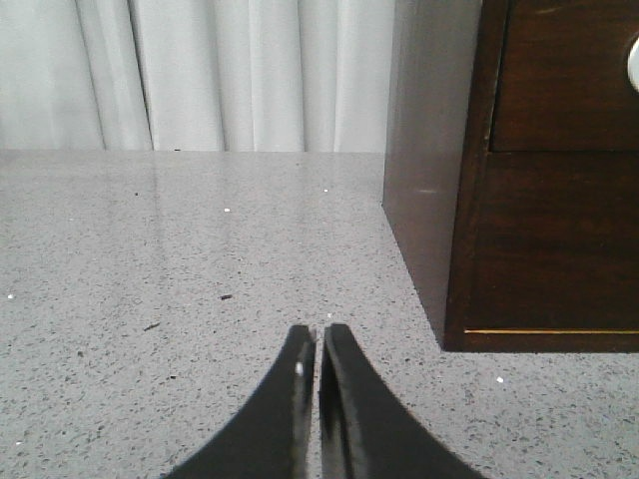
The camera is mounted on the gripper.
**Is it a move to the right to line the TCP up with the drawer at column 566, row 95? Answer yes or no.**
Yes.

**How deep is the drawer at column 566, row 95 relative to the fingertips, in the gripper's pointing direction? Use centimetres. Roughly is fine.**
Approx. 14 cm.

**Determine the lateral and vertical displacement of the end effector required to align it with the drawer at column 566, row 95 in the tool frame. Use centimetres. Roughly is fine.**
12 cm right, then 4 cm up.

